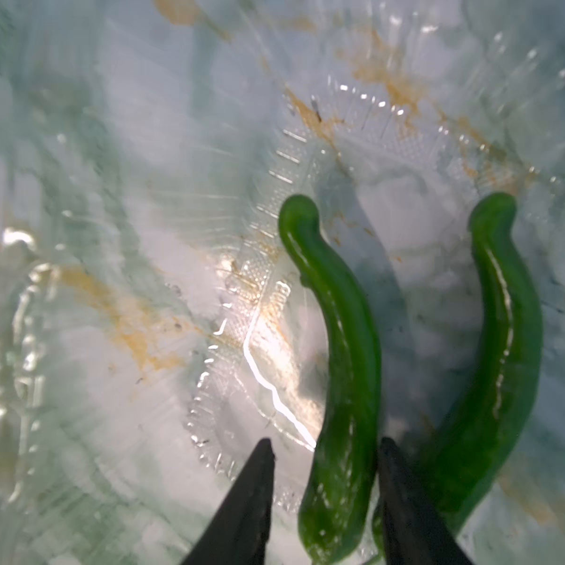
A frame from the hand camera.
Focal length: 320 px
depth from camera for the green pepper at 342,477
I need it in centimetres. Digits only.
9.0

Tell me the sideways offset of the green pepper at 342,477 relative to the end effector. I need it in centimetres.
right: 0.7

